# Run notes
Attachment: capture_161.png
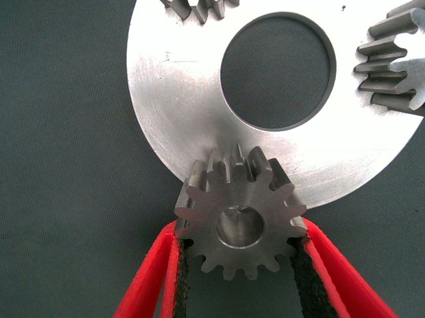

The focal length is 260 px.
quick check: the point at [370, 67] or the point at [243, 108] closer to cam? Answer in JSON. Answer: {"answer": "point at [370, 67]"}
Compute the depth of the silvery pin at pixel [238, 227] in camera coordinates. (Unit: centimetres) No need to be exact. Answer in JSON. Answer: {"answer_cm": 9}
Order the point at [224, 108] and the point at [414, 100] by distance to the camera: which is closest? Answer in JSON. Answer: {"answer": "point at [414, 100]"}
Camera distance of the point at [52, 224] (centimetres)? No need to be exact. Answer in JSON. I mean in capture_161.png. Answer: {"answer_cm": 15}
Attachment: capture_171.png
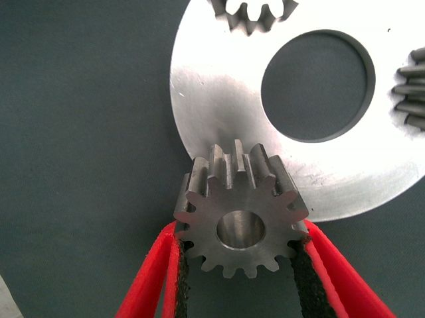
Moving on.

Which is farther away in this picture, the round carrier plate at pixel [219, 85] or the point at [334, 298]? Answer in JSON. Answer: {"answer": "round carrier plate at pixel [219, 85]"}
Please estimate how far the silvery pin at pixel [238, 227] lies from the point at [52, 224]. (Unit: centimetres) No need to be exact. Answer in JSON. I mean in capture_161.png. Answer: {"answer_cm": 12}
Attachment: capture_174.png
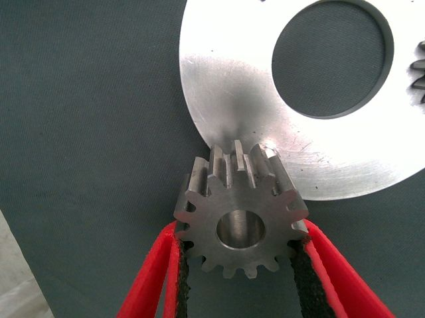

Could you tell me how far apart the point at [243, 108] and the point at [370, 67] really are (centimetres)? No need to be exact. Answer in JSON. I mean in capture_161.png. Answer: {"answer_cm": 5}
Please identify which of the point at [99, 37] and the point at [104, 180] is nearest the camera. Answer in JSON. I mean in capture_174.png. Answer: {"answer": "point at [99, 37]"}
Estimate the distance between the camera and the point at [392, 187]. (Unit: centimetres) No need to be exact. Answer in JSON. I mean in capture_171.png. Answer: {"answer_cm": 13}
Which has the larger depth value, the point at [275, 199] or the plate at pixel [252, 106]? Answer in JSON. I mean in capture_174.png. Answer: {"answer": "plate at pixel [252, 106]"}
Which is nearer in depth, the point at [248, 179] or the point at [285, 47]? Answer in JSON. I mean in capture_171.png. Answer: {"answer": "point at [248, 179]"}
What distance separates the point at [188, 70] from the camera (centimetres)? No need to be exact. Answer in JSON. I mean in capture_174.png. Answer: {"answer_cm": 12}
